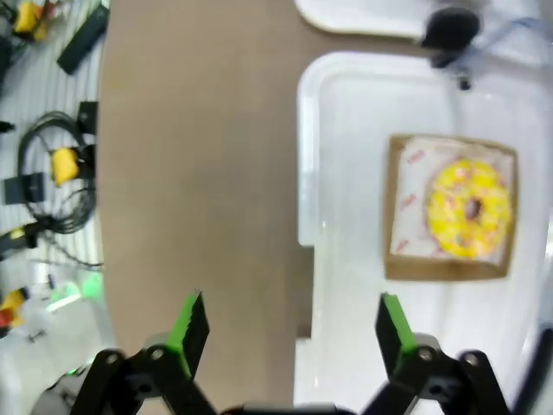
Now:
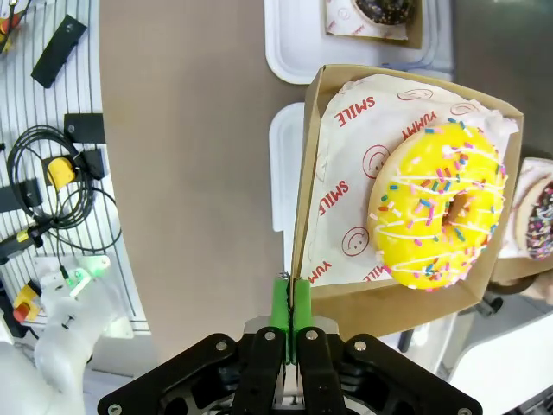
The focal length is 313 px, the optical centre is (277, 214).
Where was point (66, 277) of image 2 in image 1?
[52, 289]
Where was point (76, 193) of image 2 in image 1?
[79, 192]
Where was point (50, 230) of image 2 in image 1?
[47, 232]
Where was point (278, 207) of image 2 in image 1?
[307, 204]
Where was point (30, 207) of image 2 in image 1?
[31, 203]
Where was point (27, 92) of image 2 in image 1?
[51, 79]
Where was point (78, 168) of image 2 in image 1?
[82, 161]
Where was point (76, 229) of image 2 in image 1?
[74, 236]
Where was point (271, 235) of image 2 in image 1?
[296, 253]
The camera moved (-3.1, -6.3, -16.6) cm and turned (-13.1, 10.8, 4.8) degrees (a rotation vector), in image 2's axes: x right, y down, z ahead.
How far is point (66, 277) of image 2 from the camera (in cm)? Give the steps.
Same point in image 1: (52, 289)
Lens distortion: too large to triangulate
Estimated depth ≈ 57.2 cm
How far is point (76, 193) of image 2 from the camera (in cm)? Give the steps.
Same point in image 1: (79, 192)
Lens distortion: too large to triangulate
Estimated depth ≈ 56.1 cm
